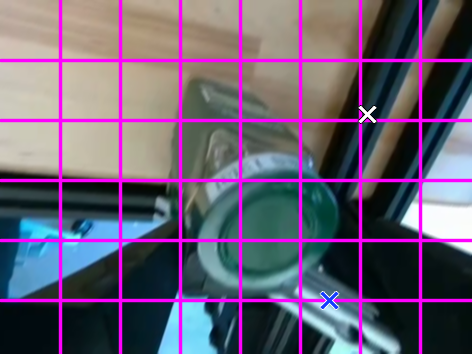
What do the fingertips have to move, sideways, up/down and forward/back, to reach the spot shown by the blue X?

2.6cm right; 5.5cm down; 2.7cm forward

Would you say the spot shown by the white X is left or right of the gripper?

Right

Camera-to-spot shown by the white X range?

19.3cm

